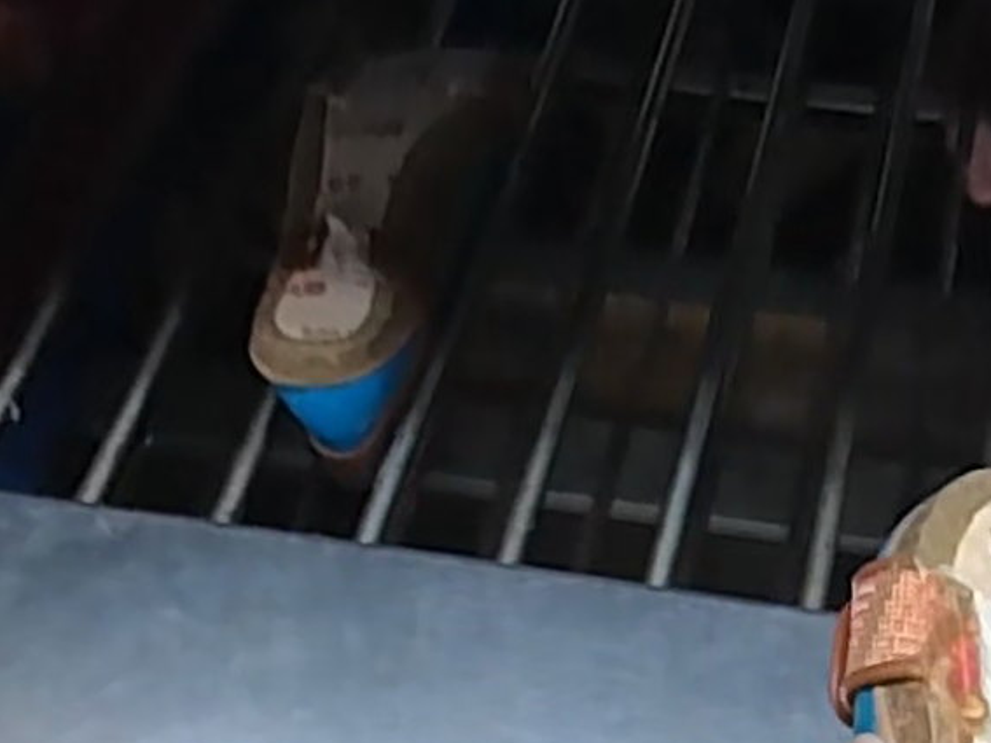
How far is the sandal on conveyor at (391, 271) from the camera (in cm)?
62.1
